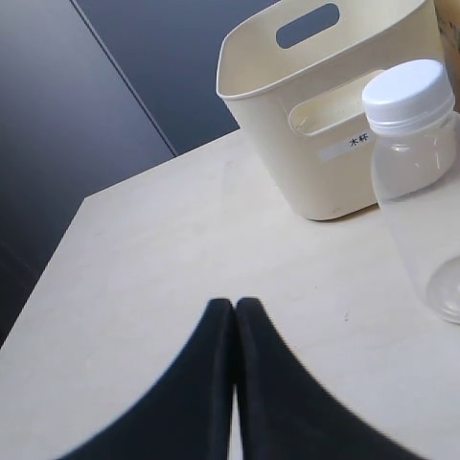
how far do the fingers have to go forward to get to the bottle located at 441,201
Approximately 0.140 m
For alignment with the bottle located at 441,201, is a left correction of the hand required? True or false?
False
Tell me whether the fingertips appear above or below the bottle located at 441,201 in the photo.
Below
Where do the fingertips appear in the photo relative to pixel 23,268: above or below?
Below
